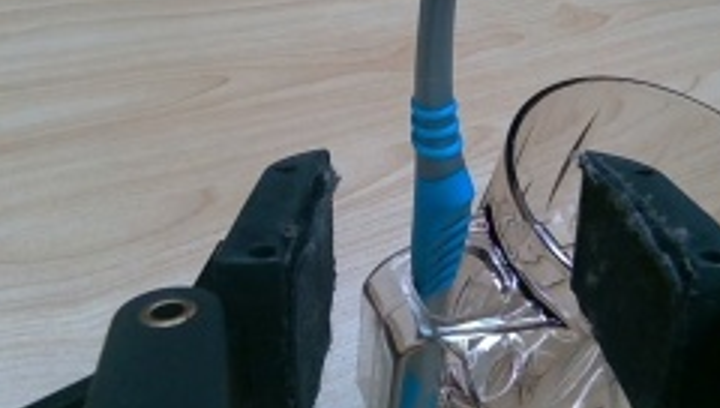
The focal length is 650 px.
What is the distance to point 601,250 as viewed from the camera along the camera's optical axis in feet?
0.30

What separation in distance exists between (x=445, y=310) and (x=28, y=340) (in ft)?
0.46

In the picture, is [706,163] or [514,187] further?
[706,163]

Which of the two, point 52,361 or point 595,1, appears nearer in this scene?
point 52,361

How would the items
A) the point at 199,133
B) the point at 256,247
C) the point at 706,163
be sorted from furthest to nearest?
1. the point at 199,133
2. the point at 706,163
3. the point at 256,247

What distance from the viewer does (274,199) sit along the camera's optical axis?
0.291 ft

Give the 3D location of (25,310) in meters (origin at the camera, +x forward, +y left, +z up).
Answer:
(0.211, 0.105, -0.033)

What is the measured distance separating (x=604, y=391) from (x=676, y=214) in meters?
0.09

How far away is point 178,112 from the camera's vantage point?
0.27 metres

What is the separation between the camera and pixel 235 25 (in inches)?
12.40

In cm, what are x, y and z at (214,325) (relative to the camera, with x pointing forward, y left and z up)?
(6.8, 1.5, -1.2)

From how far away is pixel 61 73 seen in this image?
0.909ft

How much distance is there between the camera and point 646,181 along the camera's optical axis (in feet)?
0.30

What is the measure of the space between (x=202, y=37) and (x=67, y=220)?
114 mm

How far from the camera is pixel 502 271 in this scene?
142 millimetres

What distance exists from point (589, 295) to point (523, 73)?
0.25 meters

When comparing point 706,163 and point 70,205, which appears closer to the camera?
point 706,163

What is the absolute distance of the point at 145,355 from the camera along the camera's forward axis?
0.06 m

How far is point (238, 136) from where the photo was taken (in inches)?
10.67

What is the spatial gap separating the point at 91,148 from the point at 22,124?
2.9cm

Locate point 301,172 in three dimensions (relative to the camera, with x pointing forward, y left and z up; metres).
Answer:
(0.096, 0.008, 0.005)

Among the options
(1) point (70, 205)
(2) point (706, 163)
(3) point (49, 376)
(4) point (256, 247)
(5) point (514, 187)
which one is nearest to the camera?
(4) point (256, 247)

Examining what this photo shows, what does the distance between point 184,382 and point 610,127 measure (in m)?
0.15
